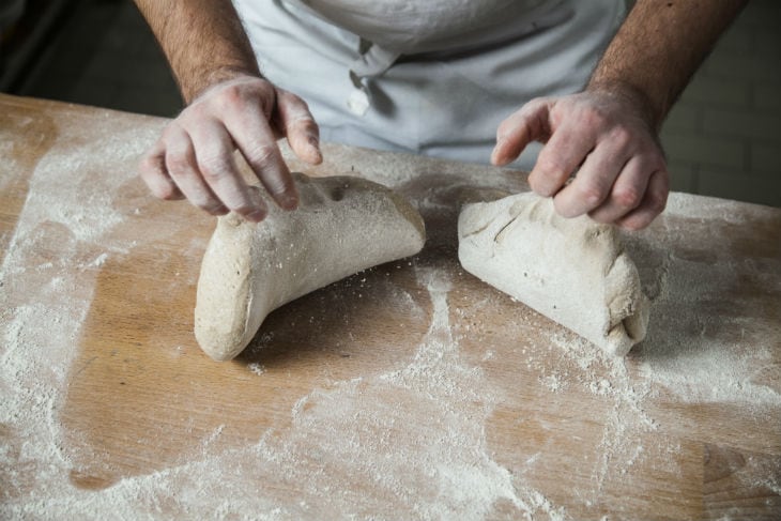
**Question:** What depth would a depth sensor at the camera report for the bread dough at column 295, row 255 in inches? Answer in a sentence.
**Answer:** The image puts the bread dough at column 295, row 255 at a depth of 38.3 inches.

